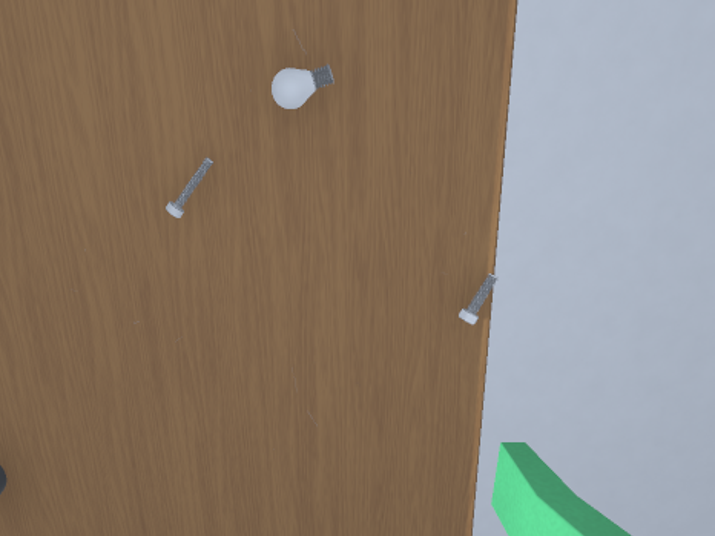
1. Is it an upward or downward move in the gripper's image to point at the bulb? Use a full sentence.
In image space, the end effector points at the bulb after moving up.
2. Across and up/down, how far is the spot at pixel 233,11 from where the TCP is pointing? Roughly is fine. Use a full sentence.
Centering the claw on the spot at pixel 233,11 means moving it 2 centimetres left and 13 centimetres up.
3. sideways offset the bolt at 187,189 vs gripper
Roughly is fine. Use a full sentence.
The side offset from the fingertips to the bolt at 187,189 works out to 6 centimetres left.
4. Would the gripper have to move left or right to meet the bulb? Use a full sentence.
In this image, the bulb sits on the gripper's right.
